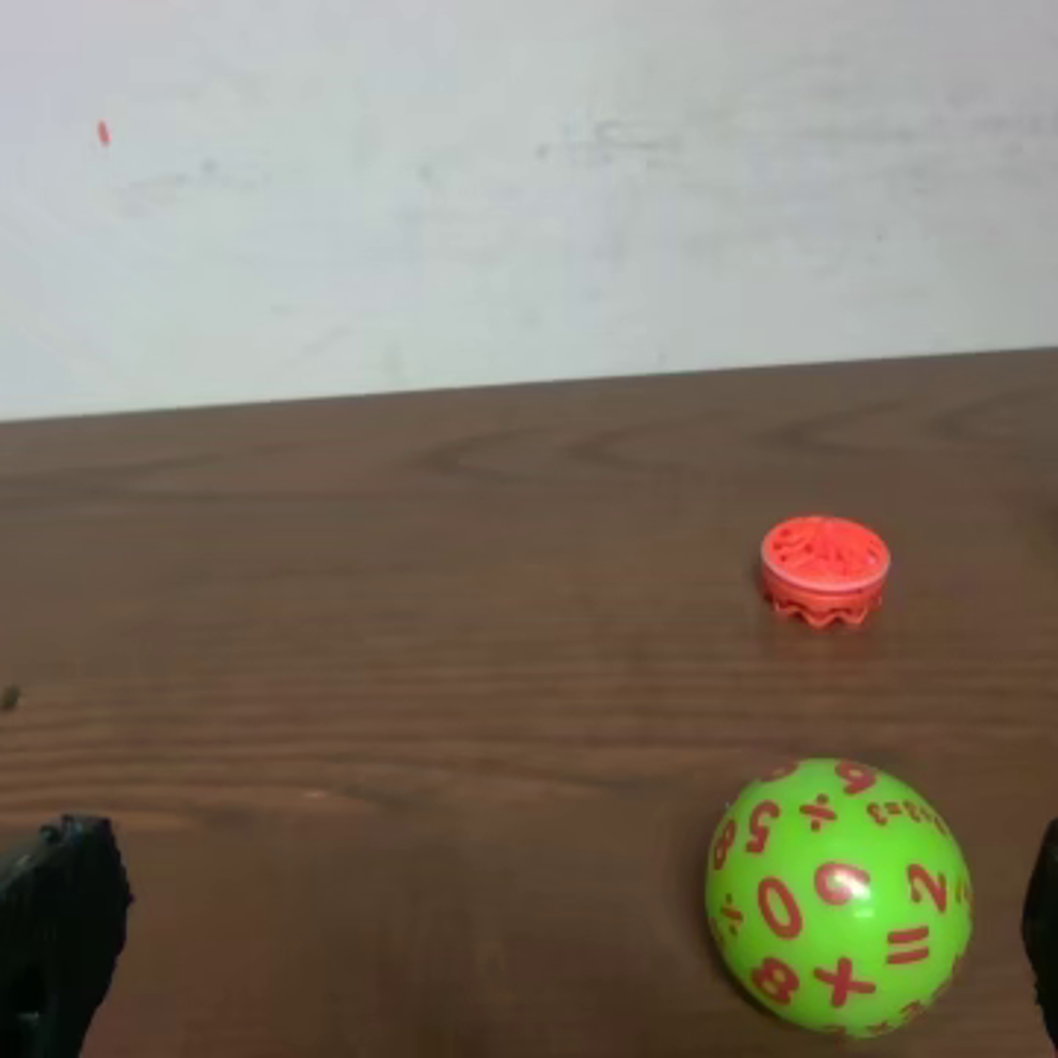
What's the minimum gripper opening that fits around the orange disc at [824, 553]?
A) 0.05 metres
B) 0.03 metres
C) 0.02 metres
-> A
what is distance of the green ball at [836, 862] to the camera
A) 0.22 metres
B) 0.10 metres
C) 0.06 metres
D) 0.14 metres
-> A
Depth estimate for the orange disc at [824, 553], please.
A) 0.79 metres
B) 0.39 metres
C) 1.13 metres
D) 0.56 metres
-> B
